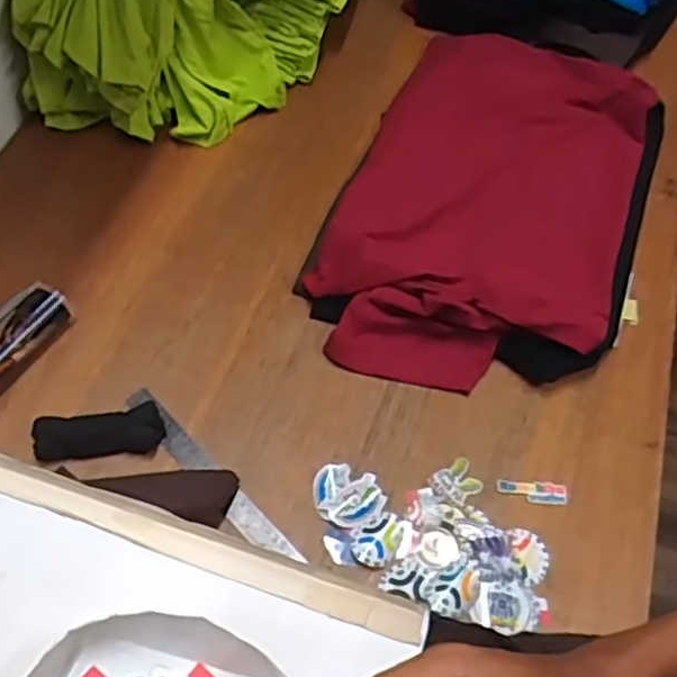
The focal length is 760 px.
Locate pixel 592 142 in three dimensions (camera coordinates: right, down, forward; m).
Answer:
(0.353, -0.273, 1.069)

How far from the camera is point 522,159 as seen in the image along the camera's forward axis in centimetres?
102.7

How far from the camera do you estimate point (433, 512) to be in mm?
769

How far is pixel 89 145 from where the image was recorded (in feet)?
3.424

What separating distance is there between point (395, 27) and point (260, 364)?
67.7 centimetres

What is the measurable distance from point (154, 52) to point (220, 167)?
0.160 meters

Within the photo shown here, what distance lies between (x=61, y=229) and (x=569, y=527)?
0.706 metres

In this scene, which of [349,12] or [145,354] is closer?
[145,354]

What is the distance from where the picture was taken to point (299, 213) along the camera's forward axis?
985 millimetres

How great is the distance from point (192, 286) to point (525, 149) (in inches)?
19.35

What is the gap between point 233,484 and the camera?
769mm

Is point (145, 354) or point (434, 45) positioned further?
point (434, 45)

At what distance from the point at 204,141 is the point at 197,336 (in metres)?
0.314

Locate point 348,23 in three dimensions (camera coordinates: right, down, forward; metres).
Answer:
(0.015, -0.491, 1.195)

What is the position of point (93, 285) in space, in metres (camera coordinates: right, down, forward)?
(-0.294, -0.064, 0.917)

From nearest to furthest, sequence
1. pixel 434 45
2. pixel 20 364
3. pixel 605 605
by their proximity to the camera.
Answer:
pixel 605 605 < pixel 20 364 < pixel 434 45

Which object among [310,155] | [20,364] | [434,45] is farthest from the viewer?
[434,45]

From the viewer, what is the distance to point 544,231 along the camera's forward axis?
94.4cm

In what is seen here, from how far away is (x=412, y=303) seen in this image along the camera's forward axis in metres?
0.843

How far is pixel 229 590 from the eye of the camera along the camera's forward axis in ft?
1.811

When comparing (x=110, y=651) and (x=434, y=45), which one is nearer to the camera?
(x=110, y=651)

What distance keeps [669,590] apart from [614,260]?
2.903 ft

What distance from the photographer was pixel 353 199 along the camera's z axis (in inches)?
36.72
